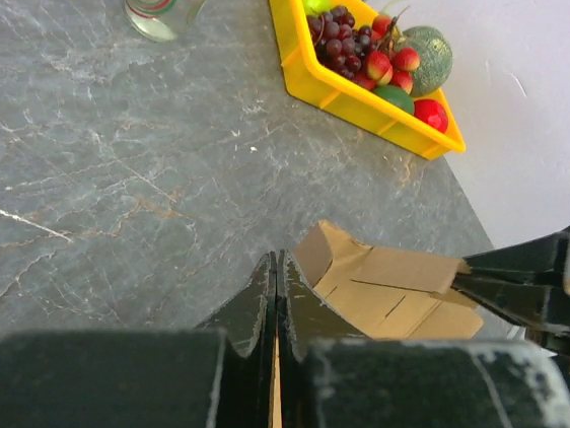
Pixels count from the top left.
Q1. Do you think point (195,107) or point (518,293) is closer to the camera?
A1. Point (518,293)

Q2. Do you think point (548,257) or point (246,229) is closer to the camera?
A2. Point (548,257)

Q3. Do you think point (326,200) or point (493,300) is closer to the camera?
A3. Point (493,300)

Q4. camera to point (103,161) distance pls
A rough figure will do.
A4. Roughly 30 cm

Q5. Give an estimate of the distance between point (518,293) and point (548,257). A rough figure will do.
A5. Roughly 3 cm

